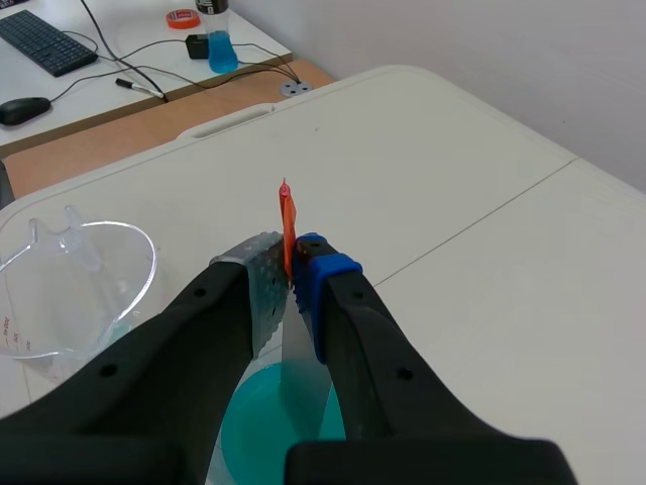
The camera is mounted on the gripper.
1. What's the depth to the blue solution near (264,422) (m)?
~0.23 m
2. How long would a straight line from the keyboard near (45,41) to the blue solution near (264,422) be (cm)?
~117 cm
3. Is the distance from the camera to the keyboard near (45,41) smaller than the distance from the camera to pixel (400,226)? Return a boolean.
false
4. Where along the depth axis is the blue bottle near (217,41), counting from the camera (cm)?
~88 cm
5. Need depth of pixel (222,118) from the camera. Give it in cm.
~47 cm
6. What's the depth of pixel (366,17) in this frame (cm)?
~75 cm
